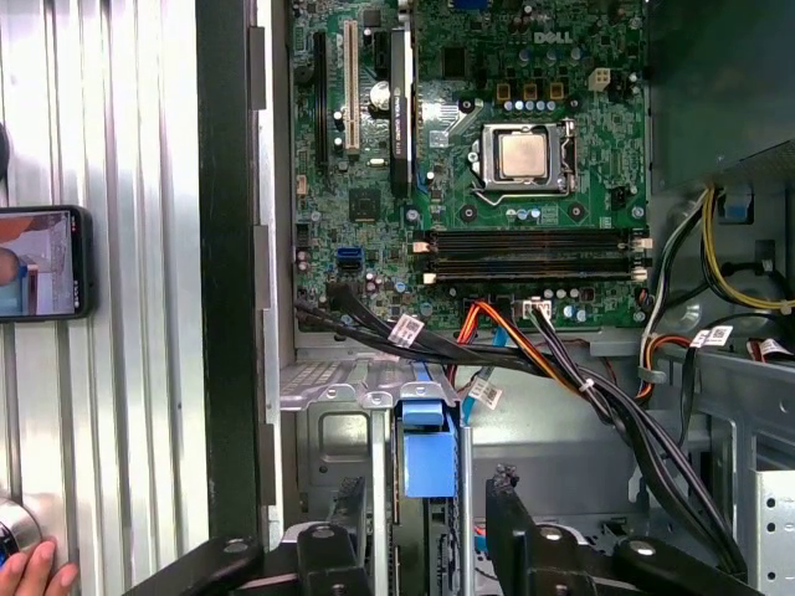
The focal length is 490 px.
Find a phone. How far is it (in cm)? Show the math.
Location: (45, 241)
Opposite edges: (47, 206), (47, 319)
Size in the image = 319 − 206 = 113 px
Real size ≈ 7.9 cm
Distance from the camera = focal length × real size ÷ size in the image = 490 × 7.9 ÷ 113 = 34.3 cm
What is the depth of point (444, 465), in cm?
20.0
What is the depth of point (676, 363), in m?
0.300
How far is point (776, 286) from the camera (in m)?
0.348
